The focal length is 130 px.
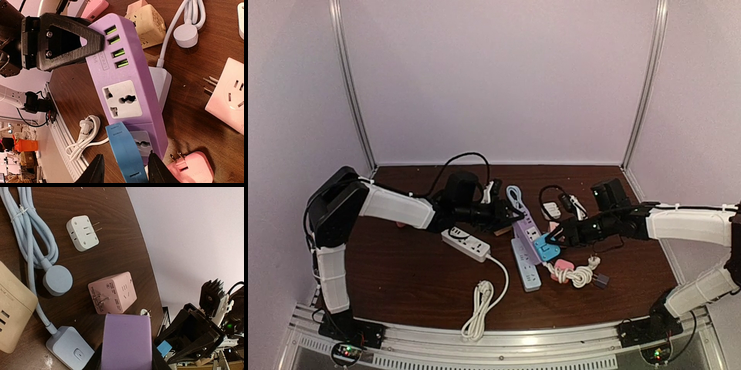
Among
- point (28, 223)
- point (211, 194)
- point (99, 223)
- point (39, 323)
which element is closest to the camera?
point (28, 223)

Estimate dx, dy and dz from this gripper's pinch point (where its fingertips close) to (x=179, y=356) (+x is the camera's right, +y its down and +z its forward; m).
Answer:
(0.076, 0.053, 0.058)

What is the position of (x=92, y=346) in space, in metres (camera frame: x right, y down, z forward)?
(-0.058, 0.114, 0.204)

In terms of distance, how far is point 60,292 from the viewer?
137mm

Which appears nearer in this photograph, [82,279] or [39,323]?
[39,323]

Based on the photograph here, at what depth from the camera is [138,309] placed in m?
0.381

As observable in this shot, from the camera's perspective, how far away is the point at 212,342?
14.8cm

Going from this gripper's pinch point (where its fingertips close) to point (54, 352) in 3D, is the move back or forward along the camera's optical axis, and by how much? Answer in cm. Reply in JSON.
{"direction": "forward", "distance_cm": 2.7}

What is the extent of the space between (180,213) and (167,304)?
1.500 ft

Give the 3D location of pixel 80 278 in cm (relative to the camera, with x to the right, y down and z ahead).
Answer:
(-7.7, -0.6, 21.2)

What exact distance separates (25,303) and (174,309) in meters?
0.668

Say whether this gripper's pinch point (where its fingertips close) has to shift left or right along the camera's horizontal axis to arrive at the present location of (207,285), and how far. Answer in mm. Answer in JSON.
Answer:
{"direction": "right", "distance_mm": 112}

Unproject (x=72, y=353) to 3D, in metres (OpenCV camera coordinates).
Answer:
(-0.069, 0.092, 0.139)

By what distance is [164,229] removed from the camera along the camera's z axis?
53.8cm

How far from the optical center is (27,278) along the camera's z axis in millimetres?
131

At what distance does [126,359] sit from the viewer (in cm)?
6.7

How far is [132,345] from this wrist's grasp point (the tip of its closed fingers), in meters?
0.025

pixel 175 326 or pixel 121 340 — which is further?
pixel 175 326

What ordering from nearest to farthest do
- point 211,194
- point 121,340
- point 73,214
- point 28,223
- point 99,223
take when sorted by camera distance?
point 121,340
point 28,223
point 73,214
point 99,223
point 211,194

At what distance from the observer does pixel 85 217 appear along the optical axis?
0.716 feet

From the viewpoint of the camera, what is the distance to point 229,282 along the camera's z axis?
470mm

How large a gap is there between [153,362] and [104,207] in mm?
364

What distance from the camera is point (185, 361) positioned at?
0.547 ft

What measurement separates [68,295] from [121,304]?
0.282 feet

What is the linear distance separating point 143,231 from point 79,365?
0.588 meters

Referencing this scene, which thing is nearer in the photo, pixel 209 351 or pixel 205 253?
pixel 209 351

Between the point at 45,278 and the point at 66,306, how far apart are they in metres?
0.066
